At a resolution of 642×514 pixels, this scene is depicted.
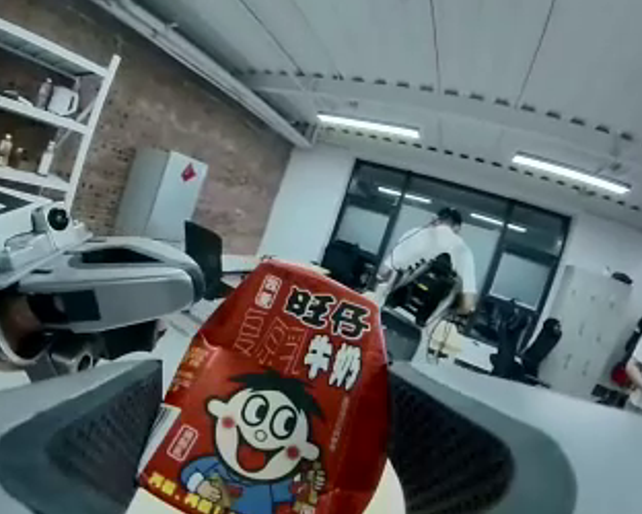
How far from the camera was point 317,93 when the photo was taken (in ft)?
10.832

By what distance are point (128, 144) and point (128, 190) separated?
484 millimetres

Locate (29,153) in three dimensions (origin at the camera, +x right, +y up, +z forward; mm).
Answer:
(-2334, 781, 1747)

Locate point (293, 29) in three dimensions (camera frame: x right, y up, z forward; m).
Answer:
(-0.197, 2.079, 2.385)

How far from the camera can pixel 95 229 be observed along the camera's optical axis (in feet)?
8.690

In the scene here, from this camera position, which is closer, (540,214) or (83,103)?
(83,103)

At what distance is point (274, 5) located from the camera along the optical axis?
206.0cm

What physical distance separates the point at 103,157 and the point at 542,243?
6058 millimetres

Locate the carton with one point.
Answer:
[268, 430]

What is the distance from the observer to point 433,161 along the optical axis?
490.1cm

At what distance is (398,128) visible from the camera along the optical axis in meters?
3.234

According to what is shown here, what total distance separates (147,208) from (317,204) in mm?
3419

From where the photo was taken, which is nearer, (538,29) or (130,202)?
(538,29)

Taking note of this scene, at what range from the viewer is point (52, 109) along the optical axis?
1.619 metres

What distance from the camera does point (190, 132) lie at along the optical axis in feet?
10.895

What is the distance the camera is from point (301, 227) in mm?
5672

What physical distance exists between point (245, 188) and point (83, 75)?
121.69 inches

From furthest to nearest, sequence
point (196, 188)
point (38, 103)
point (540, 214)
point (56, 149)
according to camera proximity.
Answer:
point (540, 214), point (196, 188), point (56, 149), point (38, 103)
